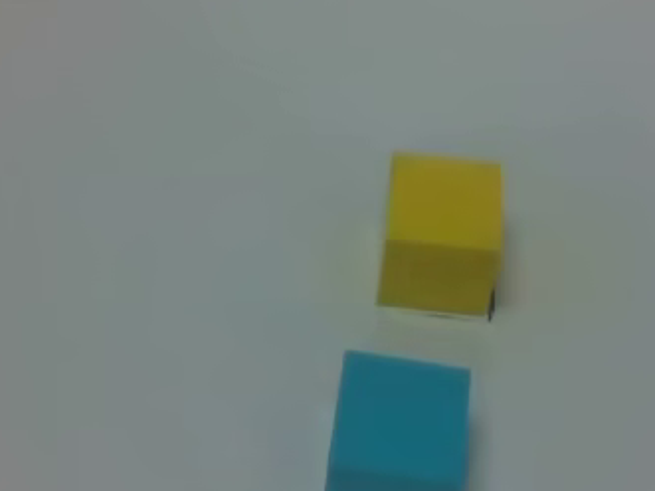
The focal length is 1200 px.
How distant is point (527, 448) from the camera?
0.403m

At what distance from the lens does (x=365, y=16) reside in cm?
53.7

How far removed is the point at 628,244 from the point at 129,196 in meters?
0.191

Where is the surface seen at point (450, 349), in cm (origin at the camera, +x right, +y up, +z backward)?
(4.3, -3.7, -42.6)

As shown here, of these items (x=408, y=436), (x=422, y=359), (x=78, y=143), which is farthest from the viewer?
(x=78, y=143)

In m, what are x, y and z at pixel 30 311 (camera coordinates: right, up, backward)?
(-0.104, -0.023, -0.424)

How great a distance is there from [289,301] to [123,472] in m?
0.088

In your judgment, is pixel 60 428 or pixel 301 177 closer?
pixel 60 428

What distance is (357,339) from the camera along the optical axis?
0.426 metres

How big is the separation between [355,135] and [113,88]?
0.334ft

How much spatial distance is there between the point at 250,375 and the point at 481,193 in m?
0.104

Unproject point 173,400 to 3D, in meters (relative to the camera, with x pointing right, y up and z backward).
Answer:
(-0.052, -0.052, -0.405)

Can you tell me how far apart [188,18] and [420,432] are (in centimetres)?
24.2

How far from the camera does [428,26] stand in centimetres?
53.6

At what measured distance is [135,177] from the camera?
0.468 meters

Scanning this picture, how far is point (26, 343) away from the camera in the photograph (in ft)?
1.362

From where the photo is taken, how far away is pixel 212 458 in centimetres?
39.2

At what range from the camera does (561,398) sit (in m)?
0.416

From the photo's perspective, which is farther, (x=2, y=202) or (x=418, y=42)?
(x=418, y=42)

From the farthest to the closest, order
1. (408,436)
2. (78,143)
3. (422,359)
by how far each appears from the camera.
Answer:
(78,143) → (422,359) → (408,436)

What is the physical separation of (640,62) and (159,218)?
224 mm

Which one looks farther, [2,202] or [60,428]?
[2,202]

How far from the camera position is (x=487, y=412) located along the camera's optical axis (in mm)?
410
